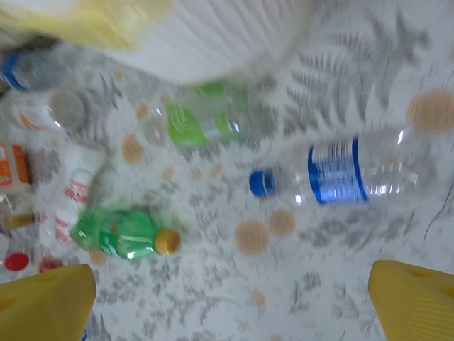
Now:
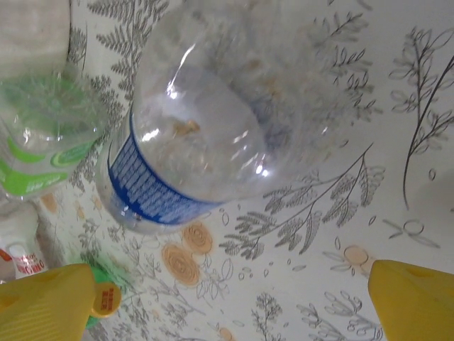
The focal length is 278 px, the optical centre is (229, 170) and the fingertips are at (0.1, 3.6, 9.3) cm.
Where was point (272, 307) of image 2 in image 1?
[313, 282]
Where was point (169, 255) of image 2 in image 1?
[245, 229]
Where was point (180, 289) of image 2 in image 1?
[236, 256]
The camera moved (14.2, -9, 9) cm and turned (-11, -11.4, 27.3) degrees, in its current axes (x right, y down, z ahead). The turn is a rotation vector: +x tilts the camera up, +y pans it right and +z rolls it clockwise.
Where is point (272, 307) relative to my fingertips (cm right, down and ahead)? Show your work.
Same point in image 1: (313, 282)
Lens distortion: small
With the camera's turn undone = (313, 282) rotated by (11, 11.4, -27.3) degrees = (404, 167)
Disparity in y = 167 − 307 = -140 px
Pixels from centre = 167 − 170 = -3 px
Depth = (focal length × move down − pixels from centre × move ahead) / disparity = (278 × (-9) − (-3) × 9) / (-140) = (-2502 − (-27)) / (-140) = -2475 / (-140) = 17.7 cm
Right of the camera = (x − centre x) × depth / focal length = (272 − 229) × 17.7 / 278 = 2.7 cm
Down from the camera = (y − centre y) × depth / focal length = (307 − 170) × 17.7 / 278 = 8.7 cm
From the fingertips = (right, down, depth) − fingertips = (2.7, 8.7, 17.7) − (0.1, 3.6, 9.3) = (2.6, 5.1, 8.4) cm
If I closed now, would that point be between the fingertips? no
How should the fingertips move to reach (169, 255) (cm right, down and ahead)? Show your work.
Same point in image 1: (245, 229)
Lens distortion: small
With the camera's turn undone = (245, 229) rotated by (11, 11.4, -27.3) degrees = (313, 150)
Disparity in x = 313 − 169 = 144 px
Pixels from centre = 313 − 229 = 84 px
Depth = (focal length × move right − pixels from centre × move ahead) / disparity = (278 × 14.2 − 84 × 9) / 144 = (3947.6 − 756) / 144 = 3191.6 / 144 = 22.2 cm
Right of the camera = (x − centre x) × depth / focal length = (169 − 229) × 22.2 / 278 = -4.8 cm
Down from the camera = (y − centre y) × depth / focal length = (255 − 170) × 22.2 / 278 = 6.8 cm
From the fingertips = (right, down, depth) − fingertips = (-4.8, 6.8, 22.2) − (0.1, 3.6, 9.3) = (-4.9, 3.2, 12.9) cm
If I closed now, would that point be between the fingertips? no
